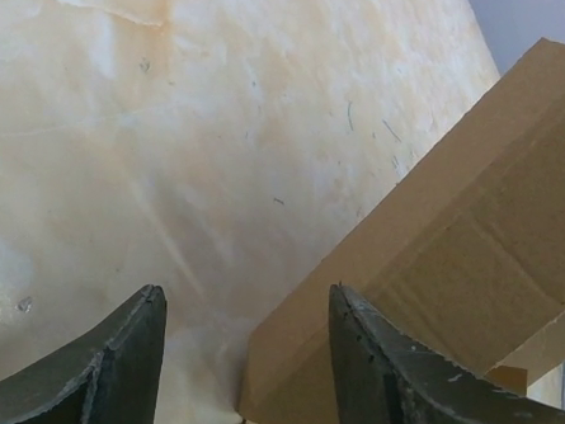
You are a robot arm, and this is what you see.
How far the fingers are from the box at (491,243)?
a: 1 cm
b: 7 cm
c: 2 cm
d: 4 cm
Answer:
b
